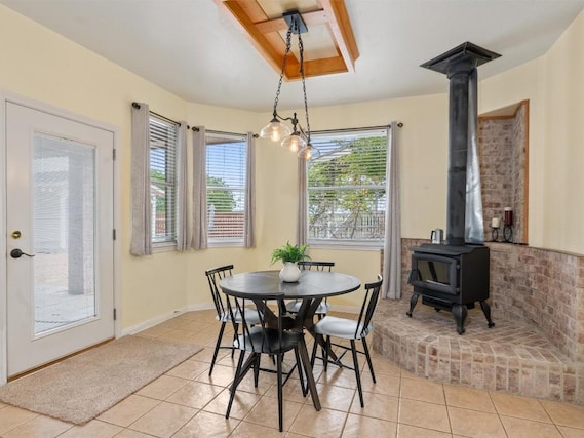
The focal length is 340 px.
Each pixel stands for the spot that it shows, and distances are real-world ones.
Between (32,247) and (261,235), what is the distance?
275 cm

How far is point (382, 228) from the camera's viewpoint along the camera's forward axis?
14.7 ft

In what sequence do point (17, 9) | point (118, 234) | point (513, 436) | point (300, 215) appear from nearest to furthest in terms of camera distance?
point (513, 436) < point (17, 9) < point (118, 234) < point (300, 215)

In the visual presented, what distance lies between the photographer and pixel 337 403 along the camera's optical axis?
2.33 metres

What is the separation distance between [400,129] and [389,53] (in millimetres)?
1296

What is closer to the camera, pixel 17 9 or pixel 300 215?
pixel 17 9

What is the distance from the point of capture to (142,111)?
372 centimetres

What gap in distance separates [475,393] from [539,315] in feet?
3.47

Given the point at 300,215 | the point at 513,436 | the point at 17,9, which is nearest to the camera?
the point at 513,436

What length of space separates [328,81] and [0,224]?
10.7 ft

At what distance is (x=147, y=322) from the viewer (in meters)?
3.93

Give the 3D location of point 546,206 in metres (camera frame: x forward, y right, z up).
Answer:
(3.02, 2.33, 0.11)

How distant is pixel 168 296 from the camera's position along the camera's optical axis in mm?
4278

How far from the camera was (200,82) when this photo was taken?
12.6 feet

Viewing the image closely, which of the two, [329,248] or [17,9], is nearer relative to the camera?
[17,9]

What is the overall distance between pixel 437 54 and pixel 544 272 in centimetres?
219

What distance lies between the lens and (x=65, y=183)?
9.95ft

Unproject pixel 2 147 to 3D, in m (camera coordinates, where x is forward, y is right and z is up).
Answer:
(2.55, -2.16, 0.54)

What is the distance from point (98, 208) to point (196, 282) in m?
1.72

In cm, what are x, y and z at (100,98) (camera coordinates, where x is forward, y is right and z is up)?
(333, -189, 118)

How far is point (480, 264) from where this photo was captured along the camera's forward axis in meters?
3.03

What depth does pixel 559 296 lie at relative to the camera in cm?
260
